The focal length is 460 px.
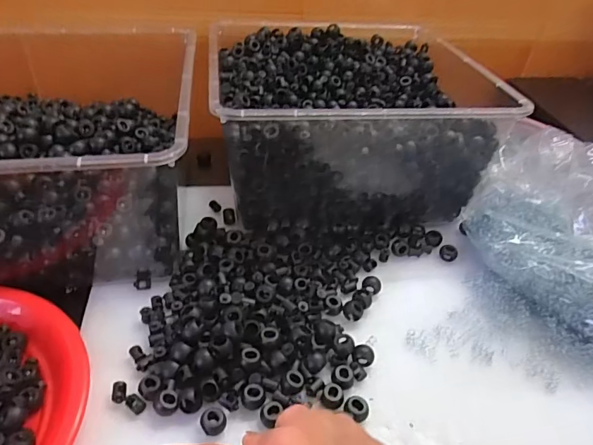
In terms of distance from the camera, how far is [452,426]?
33.3 cm

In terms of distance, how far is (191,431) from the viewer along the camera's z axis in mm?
318

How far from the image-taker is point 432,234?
0.480 meters

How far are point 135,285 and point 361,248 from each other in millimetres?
216

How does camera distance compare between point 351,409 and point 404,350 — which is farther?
point 404,350

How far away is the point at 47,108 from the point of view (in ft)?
1.509

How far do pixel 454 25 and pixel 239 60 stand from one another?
58.9cm

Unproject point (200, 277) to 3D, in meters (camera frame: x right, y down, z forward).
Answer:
(-0.084, 0.048, 0.402)

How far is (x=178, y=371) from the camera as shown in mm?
336

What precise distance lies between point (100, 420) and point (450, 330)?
0.282m

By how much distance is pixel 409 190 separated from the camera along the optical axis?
0.469 metres

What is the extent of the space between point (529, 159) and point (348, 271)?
7.95 inches

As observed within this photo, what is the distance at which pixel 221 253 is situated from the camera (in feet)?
1.381

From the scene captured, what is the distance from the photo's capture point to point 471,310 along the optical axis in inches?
16.18

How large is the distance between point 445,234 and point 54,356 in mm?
383

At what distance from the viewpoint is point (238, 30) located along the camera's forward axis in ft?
1.927

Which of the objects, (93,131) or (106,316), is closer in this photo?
(106,316)

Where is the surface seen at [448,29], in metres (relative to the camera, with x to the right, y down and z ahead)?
(0.311, -0.394, 0.938)

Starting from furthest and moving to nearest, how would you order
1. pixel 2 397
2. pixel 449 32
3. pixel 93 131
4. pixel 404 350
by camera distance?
pixel 449 32
pixel 93 131
pixel 404 350
pixel 2 397

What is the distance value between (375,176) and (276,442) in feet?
0.930

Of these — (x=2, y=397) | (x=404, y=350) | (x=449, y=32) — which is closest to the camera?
(x=2, y=397)

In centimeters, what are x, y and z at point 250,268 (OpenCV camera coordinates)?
(-4.1, 4.1, 41.8)

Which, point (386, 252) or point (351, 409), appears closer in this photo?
point (351, 409)
